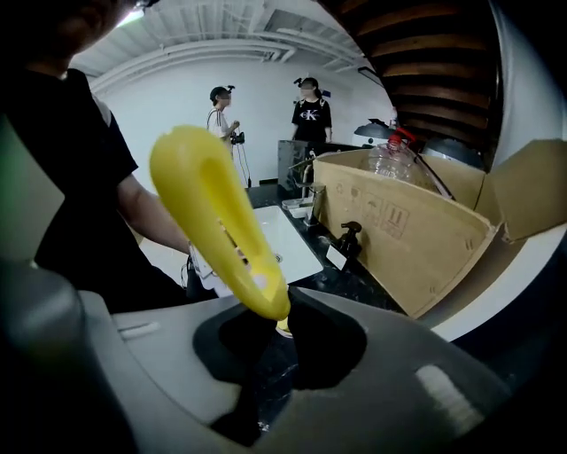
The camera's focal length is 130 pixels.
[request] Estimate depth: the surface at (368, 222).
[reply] 0.30m.
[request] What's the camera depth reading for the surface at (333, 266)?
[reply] 0.37m.
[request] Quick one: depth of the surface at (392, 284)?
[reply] 0.26m.
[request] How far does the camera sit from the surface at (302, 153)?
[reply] 0.77m.
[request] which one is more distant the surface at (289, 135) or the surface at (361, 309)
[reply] The surface at (289, 135).
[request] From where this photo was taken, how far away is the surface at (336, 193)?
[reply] 0.40m.
